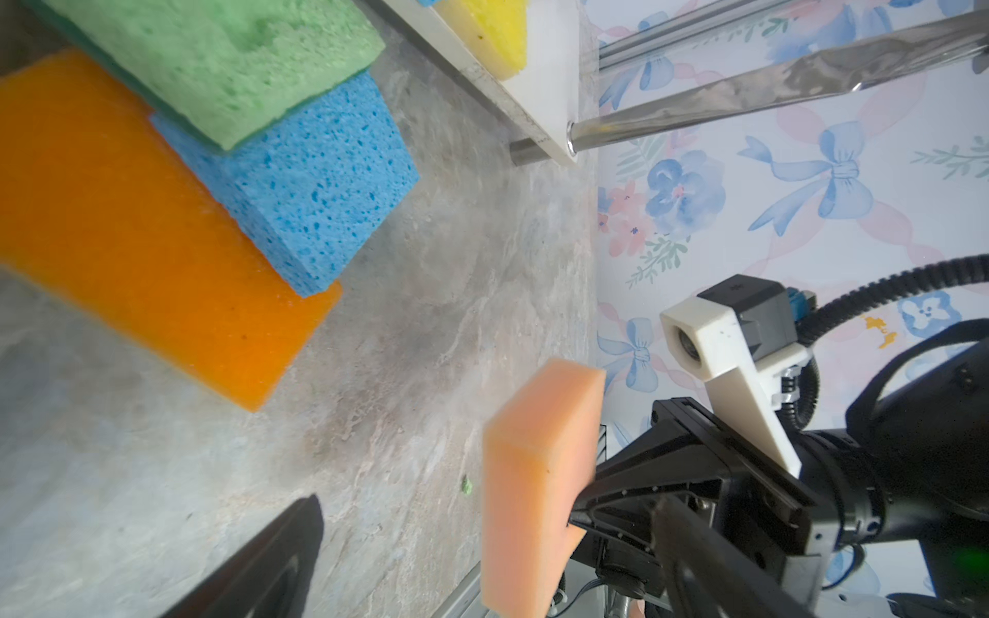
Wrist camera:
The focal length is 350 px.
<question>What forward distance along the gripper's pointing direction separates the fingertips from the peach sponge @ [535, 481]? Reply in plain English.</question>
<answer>Roughly 2.6 cm ahead of the tips.</answer>
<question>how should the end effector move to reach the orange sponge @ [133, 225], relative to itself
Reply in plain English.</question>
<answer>The move is 11.9 cm to the left, 6.1 cm up and 5.8 cm forward.</answer>
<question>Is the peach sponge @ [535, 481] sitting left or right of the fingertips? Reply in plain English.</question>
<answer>Right!</answer>
